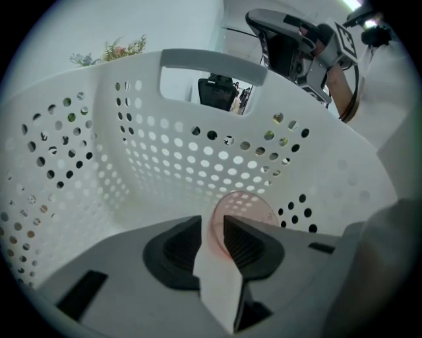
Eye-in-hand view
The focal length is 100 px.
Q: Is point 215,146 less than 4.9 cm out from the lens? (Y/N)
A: N
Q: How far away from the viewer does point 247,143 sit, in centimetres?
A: Approximately 8.5 cm.
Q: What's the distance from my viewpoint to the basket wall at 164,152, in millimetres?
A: 106 mm or so.
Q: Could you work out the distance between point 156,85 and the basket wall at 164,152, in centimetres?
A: That's roughly 6.8 cm.
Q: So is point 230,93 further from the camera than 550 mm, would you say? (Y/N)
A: Y
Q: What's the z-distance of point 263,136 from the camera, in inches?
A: Maybe 3.1 in.
